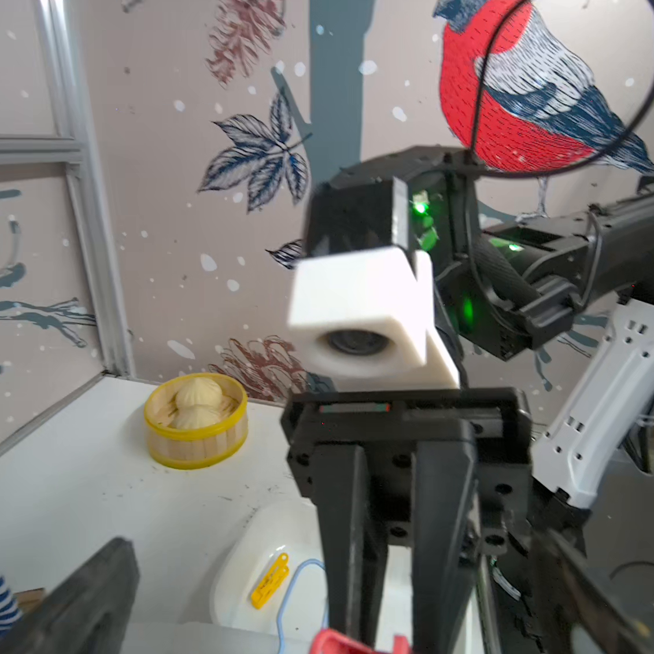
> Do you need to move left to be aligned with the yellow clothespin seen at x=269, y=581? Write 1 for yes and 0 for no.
1
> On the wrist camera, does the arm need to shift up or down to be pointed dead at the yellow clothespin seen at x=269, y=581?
Down.
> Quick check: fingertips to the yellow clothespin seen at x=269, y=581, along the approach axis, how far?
~213 mm.
